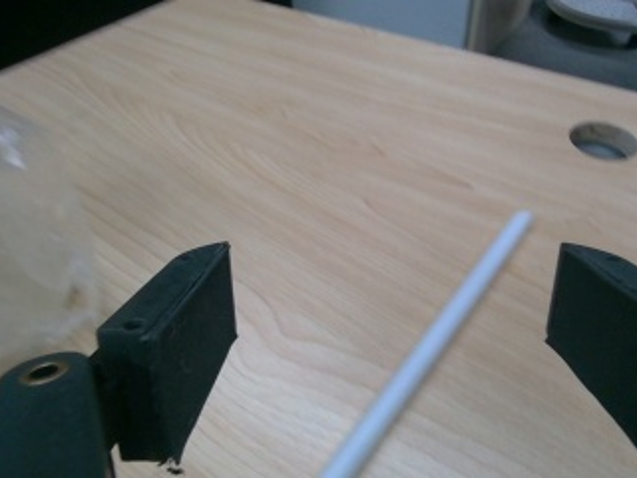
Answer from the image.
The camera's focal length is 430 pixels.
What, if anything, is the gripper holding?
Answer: The gripper is not holding anything.
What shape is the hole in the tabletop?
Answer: Round
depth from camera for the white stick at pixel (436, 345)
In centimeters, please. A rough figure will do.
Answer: about 22 centimetres
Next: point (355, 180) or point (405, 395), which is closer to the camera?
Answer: point (405, 395)
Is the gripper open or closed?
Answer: The gripper is open.
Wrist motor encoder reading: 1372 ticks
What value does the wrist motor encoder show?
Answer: 1372 ticks
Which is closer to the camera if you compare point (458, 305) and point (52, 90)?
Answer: point (458, 305)
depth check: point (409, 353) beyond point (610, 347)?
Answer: yep
